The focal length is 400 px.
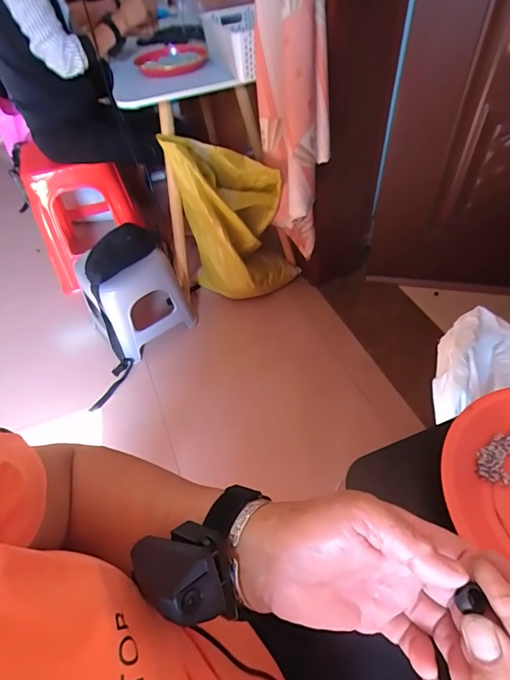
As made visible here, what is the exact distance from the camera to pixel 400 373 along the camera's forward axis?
1.340 m

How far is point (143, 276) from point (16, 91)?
591 millimetres

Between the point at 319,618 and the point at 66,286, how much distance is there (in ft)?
5.465

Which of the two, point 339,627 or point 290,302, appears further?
point 290,302

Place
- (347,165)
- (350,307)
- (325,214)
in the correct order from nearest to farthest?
(347,165) < (325,214) < (350,307)

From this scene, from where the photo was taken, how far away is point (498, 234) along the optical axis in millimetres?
1306

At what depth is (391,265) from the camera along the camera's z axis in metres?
1.494

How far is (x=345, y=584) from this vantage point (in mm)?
229

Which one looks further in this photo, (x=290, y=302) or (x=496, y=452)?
(x=290, y=302)

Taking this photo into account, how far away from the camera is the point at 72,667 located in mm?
170

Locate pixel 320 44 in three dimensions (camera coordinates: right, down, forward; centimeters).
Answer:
(14.5, -66.2, 88.5)

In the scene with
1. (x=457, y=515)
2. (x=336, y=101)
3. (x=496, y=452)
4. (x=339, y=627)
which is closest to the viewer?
(x=339, y=627)

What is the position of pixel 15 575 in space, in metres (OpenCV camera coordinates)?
(-0.101, 0.100, 0.168)

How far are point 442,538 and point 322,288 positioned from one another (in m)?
1.393

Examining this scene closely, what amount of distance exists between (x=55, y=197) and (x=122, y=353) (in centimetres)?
59.7

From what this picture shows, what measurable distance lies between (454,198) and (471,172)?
0.101 meters

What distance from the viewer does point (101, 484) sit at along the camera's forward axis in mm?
300

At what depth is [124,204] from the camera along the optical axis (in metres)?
1.530

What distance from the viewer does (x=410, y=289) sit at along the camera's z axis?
1528mm

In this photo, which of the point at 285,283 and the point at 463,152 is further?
the point at 285,283

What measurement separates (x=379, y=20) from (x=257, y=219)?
59.0cm

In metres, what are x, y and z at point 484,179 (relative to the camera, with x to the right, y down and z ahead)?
(0.682, -0.477, 1.175)

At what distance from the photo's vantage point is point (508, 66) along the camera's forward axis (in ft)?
3.101
